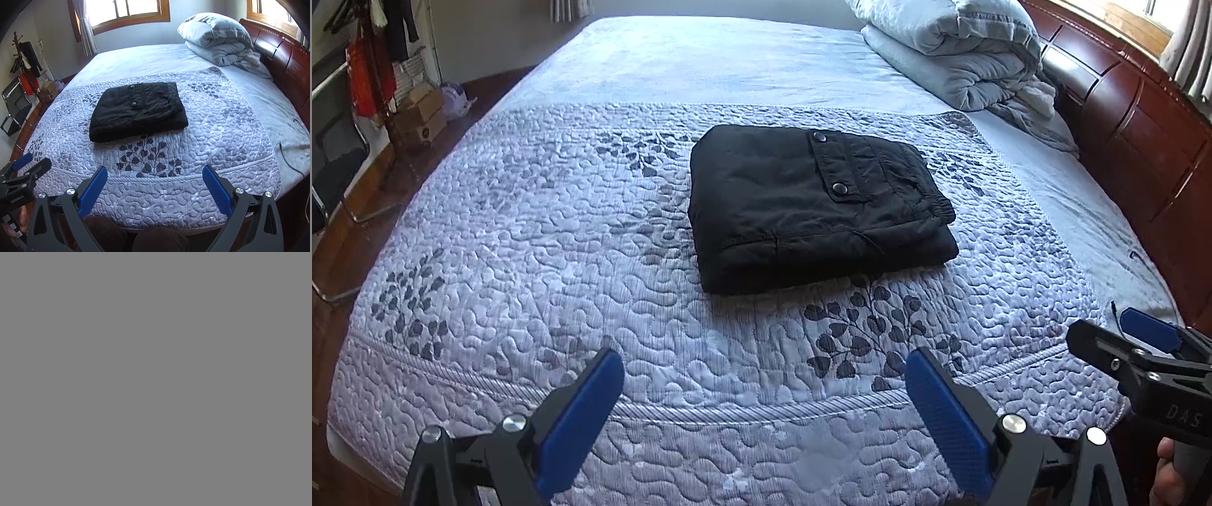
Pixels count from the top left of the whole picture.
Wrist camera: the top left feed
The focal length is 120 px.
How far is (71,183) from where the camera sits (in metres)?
0.298

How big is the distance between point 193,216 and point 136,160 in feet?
0.745

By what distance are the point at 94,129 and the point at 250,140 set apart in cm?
53.5

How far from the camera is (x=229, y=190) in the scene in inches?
2.79

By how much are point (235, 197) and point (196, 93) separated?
541 mm

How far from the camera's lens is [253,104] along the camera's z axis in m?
0.439

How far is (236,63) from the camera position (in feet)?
2.342

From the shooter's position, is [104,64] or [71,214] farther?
[104,64]

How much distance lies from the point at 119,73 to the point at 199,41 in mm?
709

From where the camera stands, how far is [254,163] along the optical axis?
28.2 cm

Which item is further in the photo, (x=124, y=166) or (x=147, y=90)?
(x=147, y=90)

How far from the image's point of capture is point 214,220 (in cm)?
21.7

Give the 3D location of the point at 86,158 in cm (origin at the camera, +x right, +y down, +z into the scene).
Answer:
(-23.2, 9.2, 35.1)

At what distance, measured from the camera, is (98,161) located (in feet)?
1.142

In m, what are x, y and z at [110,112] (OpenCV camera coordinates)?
(-0.145, -0.066, 0.373)

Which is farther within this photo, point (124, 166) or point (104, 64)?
point (104, 64)

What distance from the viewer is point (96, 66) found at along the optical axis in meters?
0.963
